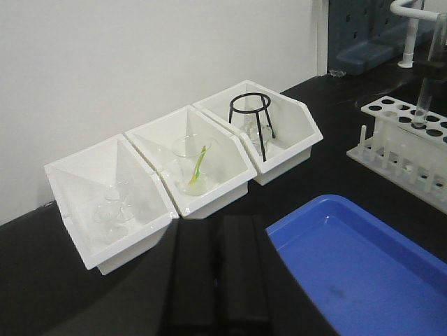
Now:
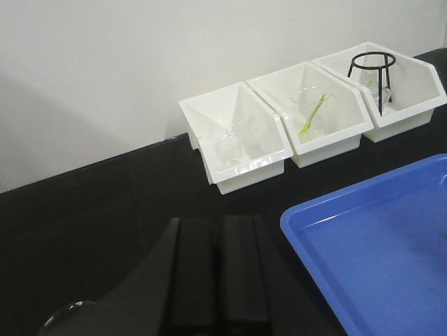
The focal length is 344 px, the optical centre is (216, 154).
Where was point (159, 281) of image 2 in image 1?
on the gripper
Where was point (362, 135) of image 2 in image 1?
[249, 181]
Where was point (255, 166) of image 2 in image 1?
[137, 238]
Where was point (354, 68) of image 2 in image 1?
[233, 112]
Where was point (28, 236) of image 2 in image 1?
out of view
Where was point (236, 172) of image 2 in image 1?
[114, 251]
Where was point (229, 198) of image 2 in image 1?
[113, 278]
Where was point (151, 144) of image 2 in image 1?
[21, 216]
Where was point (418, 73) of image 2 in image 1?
[293, 112]
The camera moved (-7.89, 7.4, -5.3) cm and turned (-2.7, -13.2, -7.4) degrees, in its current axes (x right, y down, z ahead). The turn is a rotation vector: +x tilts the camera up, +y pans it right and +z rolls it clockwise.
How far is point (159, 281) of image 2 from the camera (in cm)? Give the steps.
In image 1: it moves with the camera, so can't triangulate
Depth by eye ~ 8.0 cm
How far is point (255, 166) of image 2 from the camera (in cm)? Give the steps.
In image 1: (137, 238)
Lens distortion: small
Corrected for the turn = (137, 238) rotated by (2.7, 13.2, 7.4) degrees = (209, 213)
Parallax in y = 213 - 166 = 47 px
Pixels from centre = 213 - 154 = 59 px
Depth = (focal length * move down - pixels from centre * move ahead) / parallax = (344 * 7.4 - 59 * (-5.3)) / 47 = (2545.6 - (-312.7)) / 47 = 2858.3 / 47 = 60.8 cm
